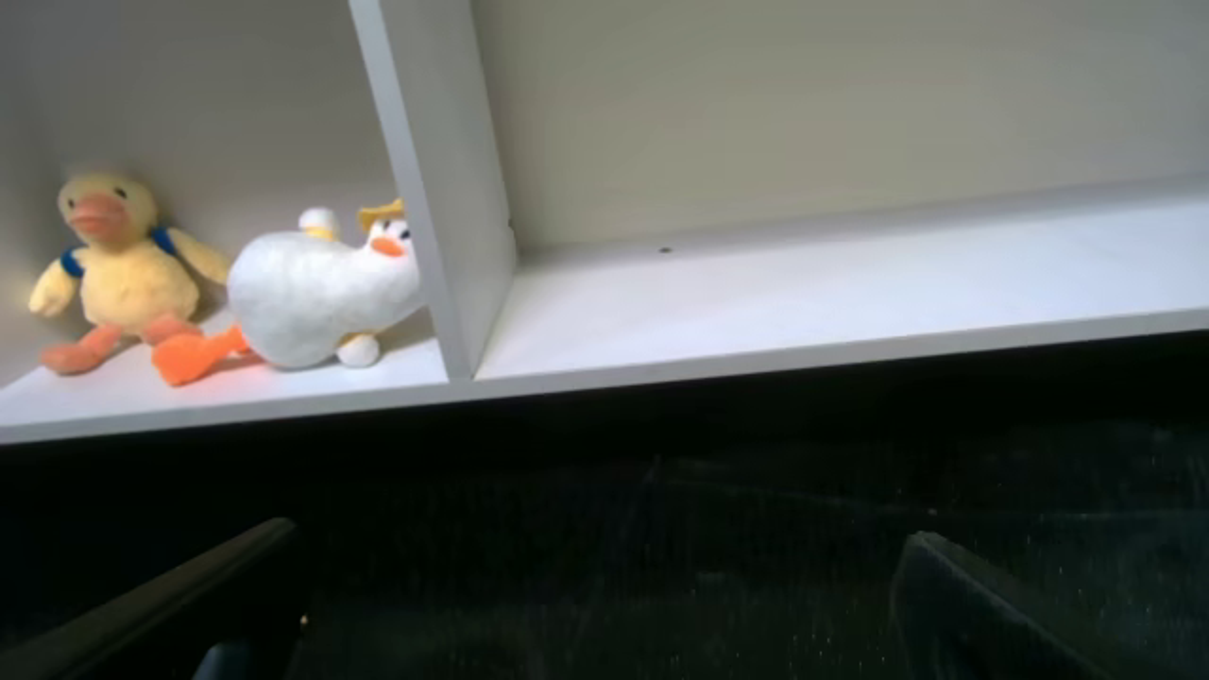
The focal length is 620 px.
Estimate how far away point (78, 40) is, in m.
0.391
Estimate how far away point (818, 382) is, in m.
0.425
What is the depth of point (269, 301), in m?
0.330
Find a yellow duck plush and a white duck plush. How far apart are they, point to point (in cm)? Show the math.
Yellow duck plush: at (110, 269), depth ~ 39.5 cm
White duck plush: at (322, 293), depth ~ 32.8 cm
Difference in the image plane ~ 16.8 cm
Depth difference = 39.5 - 32.8 = 6.7 cm
Total distance = sqrt(difference in the image plane**2 + depth difference**2) = sqrt(16.8**2 + 6.7**2) = 18.1 cm
